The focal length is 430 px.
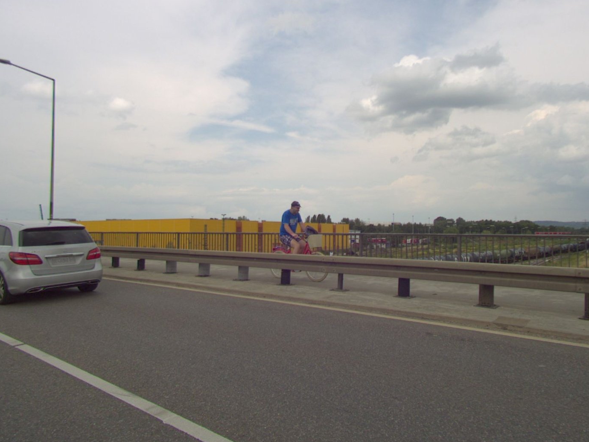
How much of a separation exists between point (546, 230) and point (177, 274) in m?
8.24

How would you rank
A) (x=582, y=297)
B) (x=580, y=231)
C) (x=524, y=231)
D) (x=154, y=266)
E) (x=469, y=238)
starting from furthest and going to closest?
(x=154, y=266)
(x=469, y=238)
(x=524, y=231)
(x=580, y=231)
(x=582, y=297)

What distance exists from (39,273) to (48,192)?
52.9ft

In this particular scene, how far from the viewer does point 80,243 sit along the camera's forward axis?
752cm

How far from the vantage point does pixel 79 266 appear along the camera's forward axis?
7.45m

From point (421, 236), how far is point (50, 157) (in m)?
19.1

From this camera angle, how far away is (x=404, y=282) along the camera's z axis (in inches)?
341

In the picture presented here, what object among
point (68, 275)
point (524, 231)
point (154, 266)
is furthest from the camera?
point (154, 266)

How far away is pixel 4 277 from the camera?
303 inches

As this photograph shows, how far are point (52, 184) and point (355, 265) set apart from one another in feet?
62.9

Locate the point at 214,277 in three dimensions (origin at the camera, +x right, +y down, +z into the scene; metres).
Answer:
(-1.90, 1.29, 10.15)

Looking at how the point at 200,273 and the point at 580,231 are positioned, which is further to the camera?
the point at 200,273

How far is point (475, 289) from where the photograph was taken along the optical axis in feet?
25.0

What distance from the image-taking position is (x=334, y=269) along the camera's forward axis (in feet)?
25.2

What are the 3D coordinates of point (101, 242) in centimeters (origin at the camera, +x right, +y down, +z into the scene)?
(-349, 38, 778)

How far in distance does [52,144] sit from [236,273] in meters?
15.5

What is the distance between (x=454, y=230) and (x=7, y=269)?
345 inches

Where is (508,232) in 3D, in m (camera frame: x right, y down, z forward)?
(4.31, 0.23, 8.54)

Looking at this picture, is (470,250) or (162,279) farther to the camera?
(162,279)

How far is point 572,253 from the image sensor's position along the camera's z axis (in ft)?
25.9

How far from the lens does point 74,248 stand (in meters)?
7.44

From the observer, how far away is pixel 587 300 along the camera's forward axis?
628cm

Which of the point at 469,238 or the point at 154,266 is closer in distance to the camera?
the point at 469,238
